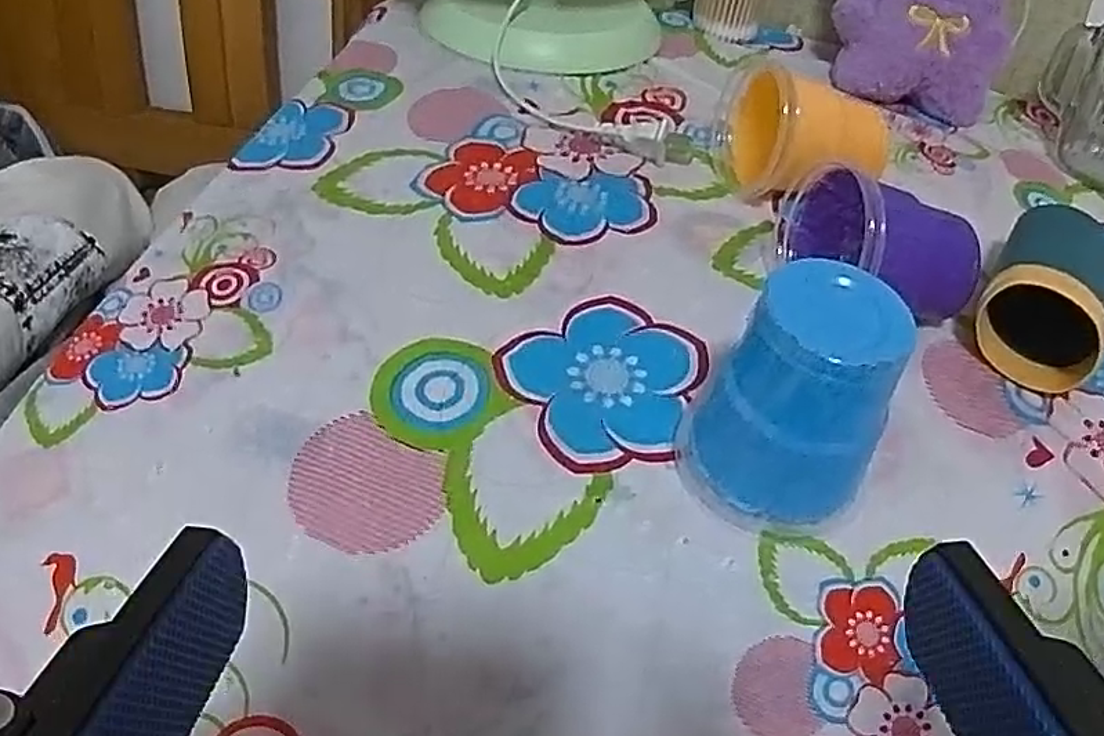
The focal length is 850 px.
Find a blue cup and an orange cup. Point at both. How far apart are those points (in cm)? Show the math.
Blue cup: pixel (797, 401), depth ~ 25.7 cm
Orange cup: pixel (804, 134), depth ~ 41.4 cm
Gap across the image ~ 12.4 cm
Depth gap = 41.4 - 25.7 = 15.7 cm
Total distance = sqrt(gap across the image**2 + depth gap**2) = sqrt(12.4**2 + 15.7**2) = 20.0 cm
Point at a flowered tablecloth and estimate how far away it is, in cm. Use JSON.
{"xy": [424, 580], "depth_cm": 26.1}
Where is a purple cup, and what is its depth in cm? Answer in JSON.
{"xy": [887, 242], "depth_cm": 33.7}
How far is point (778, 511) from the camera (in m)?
0.283
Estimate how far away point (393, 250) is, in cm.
38.6
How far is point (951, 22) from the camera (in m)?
0.531
